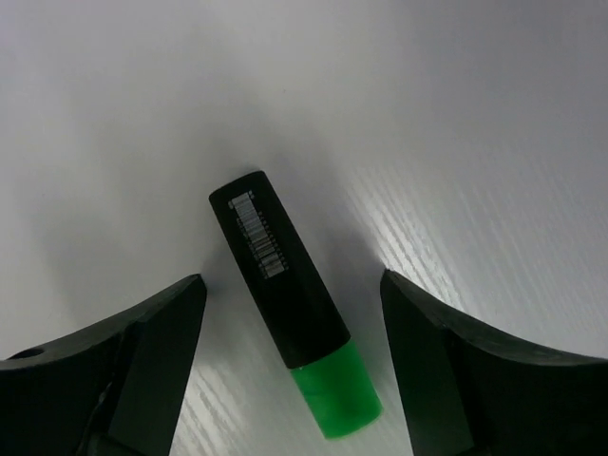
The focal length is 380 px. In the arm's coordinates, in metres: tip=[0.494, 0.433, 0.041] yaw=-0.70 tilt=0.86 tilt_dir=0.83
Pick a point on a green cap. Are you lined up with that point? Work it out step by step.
Green cap: pixel (334, 384)
Spot straight below the gripper: (292, 279)
Gap right in the picture ~ 0.015 m
Gap up in the picture ~ -0.037 m
Picture right, in the arm's axes = (cos(yaw), sin(yaw)) = (cos(-0.70), sin(-0.70)) = (0.765, -0.644)
Picture up, in the arm's axes = (-sin(yaw), cos(yaw)) = (0.644, 0.765)
Move = gap right * picture right + gap up * picture up = 0.015 * (0.765, -0.644) + (-0.037) * (0.644, 0.765) = (-0.012, -0.038) m
Target = tip + move = (0.494, 0.433) + (-0.012, -0.038) = (0.482, 0.395) m
Distance to move = sqrt((-0.012)**2 + (-0.038)**2) = 0.040 m
Lined up (within 0.02 m)? 0.040 >= 0.02, so no
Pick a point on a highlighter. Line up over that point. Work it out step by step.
Highlighter: pixel (309, 332)
Spot straight below the gripper: (292, 279)
Gap right in the picture ~ 0.006 m
Gap up in the picture ~ -0.018 m
Picture right, in the arm's axes = (cos(yaw), sin(yaw)) = (cos(-0.70), sin(-0.70)) = (0.765, -0.644)
Picture up, in the arm's axes = (-sin(yaw), cos(yaw)) = (0.644, 0.765)
Move = gap right * picture right + gap up * picture up = 0.006 * (0.765, -0.644) + (-0.018) * (0.644, 0.765) = (-0.007, -0.018) m
Target = tip + move = (0.494, 0.433) + (-0.007, -0.018) = (0.487, 0.415) m
Distance to move = sqrt((-0.007)**2 + (-0.018)**2) = 0.019 m
Lined up before the move (within 0.02 m)? 0.019 < 0.02, so yes
